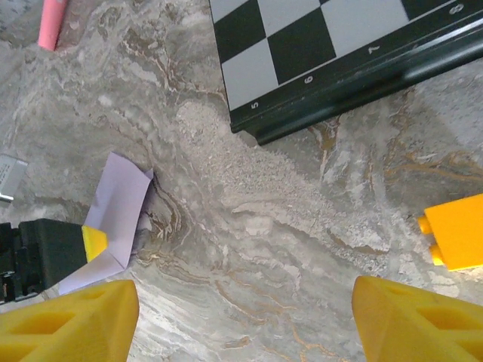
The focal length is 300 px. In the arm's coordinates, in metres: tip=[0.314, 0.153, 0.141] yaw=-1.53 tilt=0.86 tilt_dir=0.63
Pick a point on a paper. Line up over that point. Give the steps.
Paper: pixel (115, 210)
Where the gripper would land: (346, 269)
Offset right in the image ~ -0.248 m
Offset up in the image ~ 0.060 m
Image right, in the arm's axes = (cos(yaw), sin(yaw)) = (cos(-1.53), sin(-1.53)) = (0.041, -0.999)
Image up, in the arm's axes = (-sin(yaw), cos(yaw)) = (0.999, 0.041)
Move = offset right * image right + offset up * image up = -0.248 * (0.041, -0.999) + 0.060 * (0.999, 0.041) = (0.050, 0.250) m
New position = tip + move = (0.314, 0.153) + (0.050, 0.250) = (0.364, 0.403) m
Distance to move = sqrt(0.050**2 + 0.250**2) = 0.255 m
Lined up before the move (within 0.02 m)? 0.255 >= 0.02, so no
